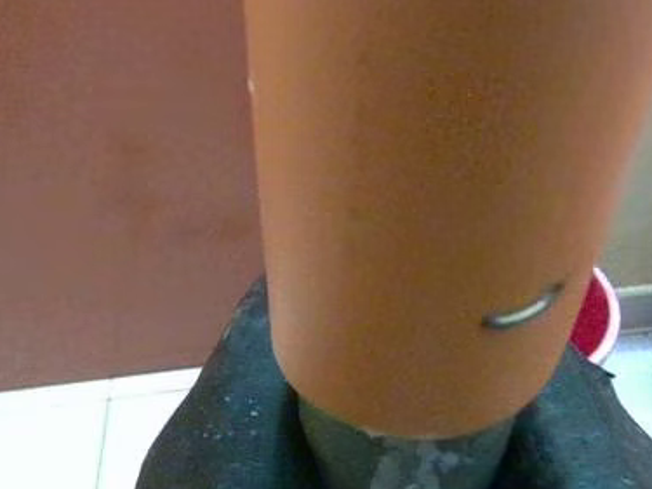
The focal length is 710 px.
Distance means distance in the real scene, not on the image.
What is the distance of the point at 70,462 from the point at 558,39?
3.243 ft

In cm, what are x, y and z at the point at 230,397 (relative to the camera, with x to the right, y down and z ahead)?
(-0.9, 1.4, 6.6)

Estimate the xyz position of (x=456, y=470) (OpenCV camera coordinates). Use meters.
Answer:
(0.012, 0.020, 0.063)

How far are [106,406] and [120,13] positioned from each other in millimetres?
549

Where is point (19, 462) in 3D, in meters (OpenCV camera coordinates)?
(-0.408, 0.291, 0.924)

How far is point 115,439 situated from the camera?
0.944m

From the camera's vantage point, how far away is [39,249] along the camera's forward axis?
0.865 metres

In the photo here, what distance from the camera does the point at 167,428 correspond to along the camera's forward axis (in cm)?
6.6

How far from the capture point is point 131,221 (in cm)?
85.7

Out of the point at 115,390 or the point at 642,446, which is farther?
the point at 115,390

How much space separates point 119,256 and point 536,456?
870mm

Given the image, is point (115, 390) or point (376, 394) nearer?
point (376, 394)

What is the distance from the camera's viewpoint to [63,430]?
3.147ft

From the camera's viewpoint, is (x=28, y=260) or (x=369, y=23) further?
(x=28, y=260)

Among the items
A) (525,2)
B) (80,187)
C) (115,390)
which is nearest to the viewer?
(525,2)

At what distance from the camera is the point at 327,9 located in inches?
2.01

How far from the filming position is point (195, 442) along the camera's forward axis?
6.2cm

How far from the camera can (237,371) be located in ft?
0.226

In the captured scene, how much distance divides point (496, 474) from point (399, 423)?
0.052 ft

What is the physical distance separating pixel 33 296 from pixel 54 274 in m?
0.050

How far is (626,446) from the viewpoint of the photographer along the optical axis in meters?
0.063

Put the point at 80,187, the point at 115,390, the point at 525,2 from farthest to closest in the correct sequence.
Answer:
the point at 115,390 > the point at 80,187 > the point at 525,2
